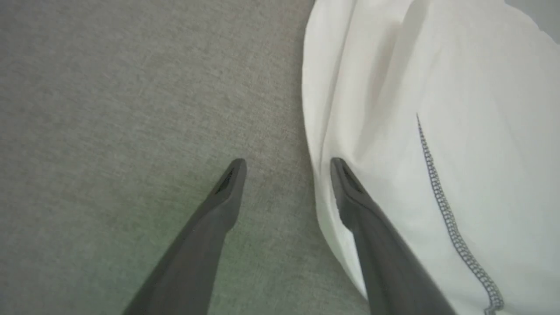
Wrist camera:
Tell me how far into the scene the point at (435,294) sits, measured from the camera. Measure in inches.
Approx. 2.0 in.
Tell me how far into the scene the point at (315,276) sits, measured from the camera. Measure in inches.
Approx. 4.3 in.
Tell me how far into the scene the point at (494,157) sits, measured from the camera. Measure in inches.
Approx. 6.1 in.
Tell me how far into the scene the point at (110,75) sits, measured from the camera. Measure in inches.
Approx. 4.2 in.
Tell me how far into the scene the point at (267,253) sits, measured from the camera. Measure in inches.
Approx. 4.2 in.
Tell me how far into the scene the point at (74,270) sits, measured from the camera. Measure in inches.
Approx. 3.4 in.
